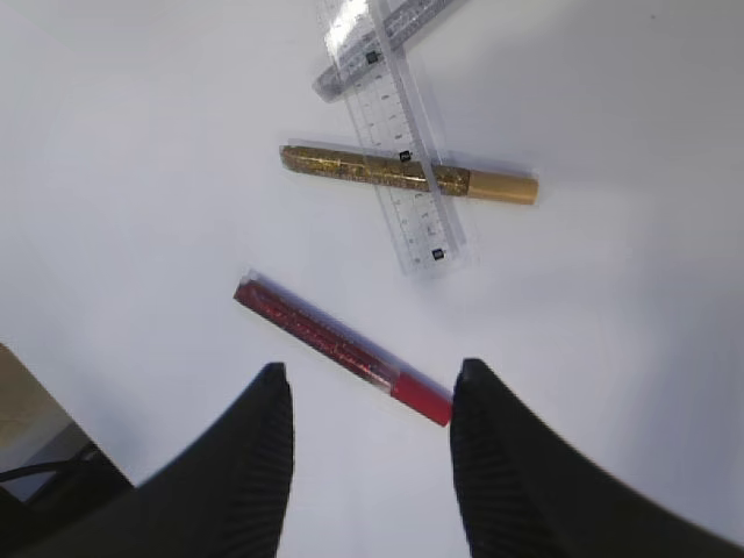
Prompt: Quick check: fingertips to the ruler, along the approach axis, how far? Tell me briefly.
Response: Something like 192 mm.

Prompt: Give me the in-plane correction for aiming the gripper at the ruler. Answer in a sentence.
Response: Go 17 mm to the right and 12 mm up.

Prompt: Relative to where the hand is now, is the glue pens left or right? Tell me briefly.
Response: right

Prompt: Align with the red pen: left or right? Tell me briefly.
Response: Left, I think.

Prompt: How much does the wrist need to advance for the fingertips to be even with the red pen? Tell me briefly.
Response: 151 mm.

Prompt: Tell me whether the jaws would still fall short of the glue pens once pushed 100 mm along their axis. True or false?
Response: true

